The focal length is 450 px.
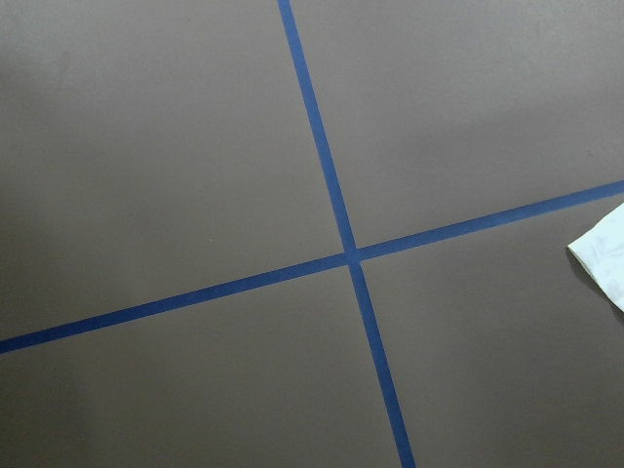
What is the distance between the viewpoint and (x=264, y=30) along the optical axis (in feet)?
1.27

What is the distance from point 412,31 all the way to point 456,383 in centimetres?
28.8

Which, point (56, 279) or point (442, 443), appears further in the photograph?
point (56, 279)

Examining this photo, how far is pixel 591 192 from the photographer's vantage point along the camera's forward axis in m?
0.36

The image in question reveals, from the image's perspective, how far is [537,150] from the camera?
0.36 m

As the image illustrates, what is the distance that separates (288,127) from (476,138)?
153mm

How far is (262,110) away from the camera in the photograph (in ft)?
1.24

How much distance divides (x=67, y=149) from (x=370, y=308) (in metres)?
0.28

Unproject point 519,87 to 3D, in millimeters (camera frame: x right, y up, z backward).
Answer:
(170, 123, -372)

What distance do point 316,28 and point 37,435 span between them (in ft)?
1.30

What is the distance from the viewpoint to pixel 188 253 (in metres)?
0.36

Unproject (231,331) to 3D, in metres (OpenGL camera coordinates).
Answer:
(-0.063, -0.075, -0.355)

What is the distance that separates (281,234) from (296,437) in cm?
15.6

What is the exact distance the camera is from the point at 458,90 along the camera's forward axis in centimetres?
37.3

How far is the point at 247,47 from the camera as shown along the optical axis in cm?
38.4

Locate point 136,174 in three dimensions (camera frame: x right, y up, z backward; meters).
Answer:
(-0.145, 0.052, -0.374)

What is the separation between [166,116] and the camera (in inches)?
14.93

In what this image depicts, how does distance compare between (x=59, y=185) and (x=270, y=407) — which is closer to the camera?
(x=270, y=407)

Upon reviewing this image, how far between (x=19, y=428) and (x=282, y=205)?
27.0cm

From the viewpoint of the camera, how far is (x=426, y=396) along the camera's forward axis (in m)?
0.34
